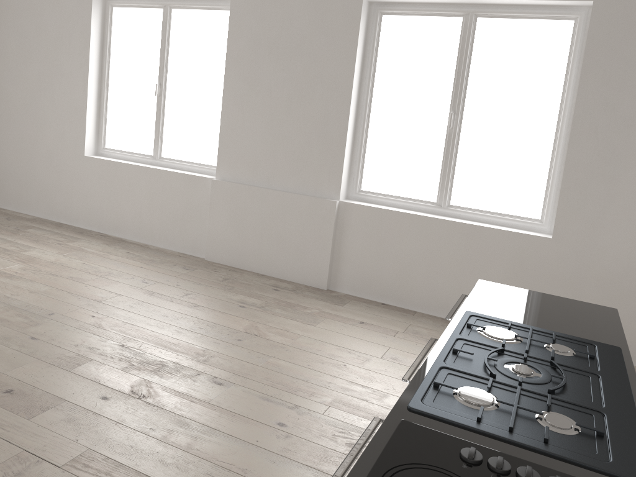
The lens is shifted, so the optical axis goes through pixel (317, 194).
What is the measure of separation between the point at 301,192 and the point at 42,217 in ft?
11.4

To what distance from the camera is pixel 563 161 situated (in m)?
4.32

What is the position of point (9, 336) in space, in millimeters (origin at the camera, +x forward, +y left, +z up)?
(3399, 1909, -878)

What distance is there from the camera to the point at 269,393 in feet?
10.0

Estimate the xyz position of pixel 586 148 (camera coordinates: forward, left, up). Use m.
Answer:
(4.08, -1.99, 0.34)

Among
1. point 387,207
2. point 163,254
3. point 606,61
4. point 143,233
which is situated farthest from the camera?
point 143,233

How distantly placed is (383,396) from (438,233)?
177 cm

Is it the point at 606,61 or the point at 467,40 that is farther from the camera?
the point at 467,40

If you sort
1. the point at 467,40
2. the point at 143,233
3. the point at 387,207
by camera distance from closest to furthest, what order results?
the point at 467,40 < the point at 387,207 < the point at 143,233

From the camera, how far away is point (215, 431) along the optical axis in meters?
2.65

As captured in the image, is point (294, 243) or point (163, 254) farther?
point (163, 254)

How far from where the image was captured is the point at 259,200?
5.21 meters

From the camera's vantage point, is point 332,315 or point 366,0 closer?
point 332,315

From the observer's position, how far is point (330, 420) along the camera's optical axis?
2.86 metres

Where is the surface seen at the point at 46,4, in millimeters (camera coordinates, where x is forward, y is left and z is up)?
(6239, 3081, 2158)

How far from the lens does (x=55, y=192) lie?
6.43 metres

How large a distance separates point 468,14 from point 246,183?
2509 mm

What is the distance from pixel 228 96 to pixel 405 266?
234 cm

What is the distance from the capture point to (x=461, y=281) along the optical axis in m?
4.55

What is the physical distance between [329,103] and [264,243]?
1456mm

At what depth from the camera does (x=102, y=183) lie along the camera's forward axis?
611 centimetres

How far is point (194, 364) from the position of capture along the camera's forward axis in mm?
3297

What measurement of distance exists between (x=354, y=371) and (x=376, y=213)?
1.68m
